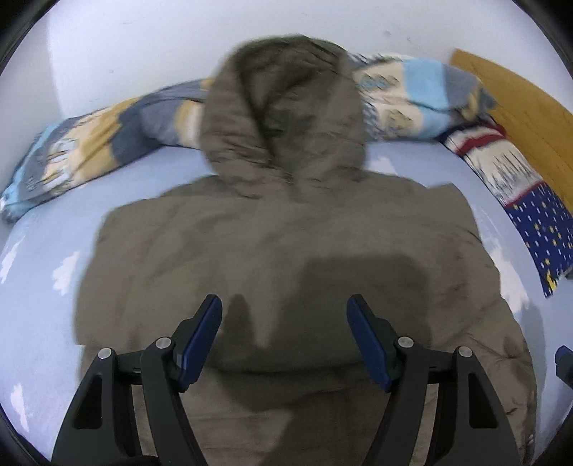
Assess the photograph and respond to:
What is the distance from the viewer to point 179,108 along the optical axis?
1.165 ft

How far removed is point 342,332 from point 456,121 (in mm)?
666

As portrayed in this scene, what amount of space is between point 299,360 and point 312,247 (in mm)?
87

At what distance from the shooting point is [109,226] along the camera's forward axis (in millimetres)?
194

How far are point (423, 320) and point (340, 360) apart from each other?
6.4 cm

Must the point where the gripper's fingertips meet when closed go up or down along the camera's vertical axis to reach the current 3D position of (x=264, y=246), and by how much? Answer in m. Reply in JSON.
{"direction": "up", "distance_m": 0.030}

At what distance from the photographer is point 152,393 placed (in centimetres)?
4.7

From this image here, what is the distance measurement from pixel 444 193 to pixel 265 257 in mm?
258

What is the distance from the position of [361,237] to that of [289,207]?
73 millimetres

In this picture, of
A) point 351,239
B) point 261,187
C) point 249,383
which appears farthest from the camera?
point 261,187

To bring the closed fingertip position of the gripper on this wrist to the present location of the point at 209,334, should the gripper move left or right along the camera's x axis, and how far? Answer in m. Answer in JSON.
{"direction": "left", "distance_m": 0.035}

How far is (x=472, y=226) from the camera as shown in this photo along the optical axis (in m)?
0.210

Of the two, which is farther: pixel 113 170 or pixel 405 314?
pixel 113 170

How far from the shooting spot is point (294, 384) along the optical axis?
0.398 feet

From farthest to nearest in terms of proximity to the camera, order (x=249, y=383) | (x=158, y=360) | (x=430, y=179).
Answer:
(x=430, y=179) > (x=249, y=383) > (x=158, y=360)

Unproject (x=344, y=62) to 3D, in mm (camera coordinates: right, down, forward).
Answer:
(97, -290, 266)

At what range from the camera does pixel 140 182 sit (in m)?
0.354

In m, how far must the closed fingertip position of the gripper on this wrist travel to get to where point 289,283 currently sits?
0.020

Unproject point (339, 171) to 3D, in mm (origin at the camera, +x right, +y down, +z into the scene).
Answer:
(74, -93, 287)

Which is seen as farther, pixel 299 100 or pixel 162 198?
pixel 299 100

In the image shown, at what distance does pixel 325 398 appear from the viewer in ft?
0.414

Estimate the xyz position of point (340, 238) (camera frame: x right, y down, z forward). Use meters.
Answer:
(0.046, -0.001, 0.179)

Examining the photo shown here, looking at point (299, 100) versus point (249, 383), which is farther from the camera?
point (299, 100)

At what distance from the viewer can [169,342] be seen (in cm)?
7.2

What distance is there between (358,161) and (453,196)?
5.93 inches

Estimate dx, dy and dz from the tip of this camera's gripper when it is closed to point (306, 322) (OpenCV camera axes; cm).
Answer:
(1.4, 1.7, 0.1)

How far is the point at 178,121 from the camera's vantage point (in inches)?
14.29
